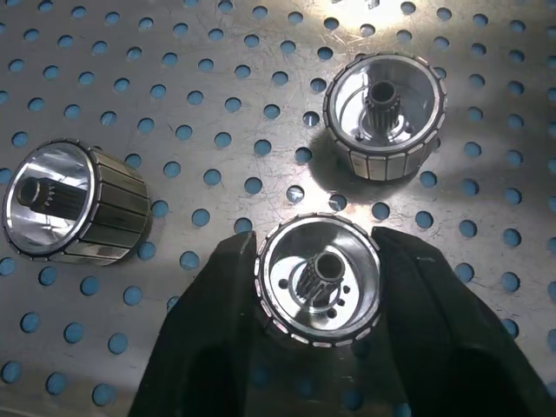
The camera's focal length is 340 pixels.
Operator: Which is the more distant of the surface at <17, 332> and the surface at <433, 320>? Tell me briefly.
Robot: the surface at <17, 332>
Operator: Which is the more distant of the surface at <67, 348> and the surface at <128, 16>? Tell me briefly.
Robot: the surface at <128, 16>
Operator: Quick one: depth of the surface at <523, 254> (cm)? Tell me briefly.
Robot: Close to 11.0 centimeters.
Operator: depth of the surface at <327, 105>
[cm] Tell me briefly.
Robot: Estimated at 10.6 centimeters.
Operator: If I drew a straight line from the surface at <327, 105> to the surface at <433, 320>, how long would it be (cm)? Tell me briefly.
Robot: Around 6.9 centimeters.
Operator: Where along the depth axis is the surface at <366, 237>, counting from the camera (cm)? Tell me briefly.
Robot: 10.1 centimeters or so.
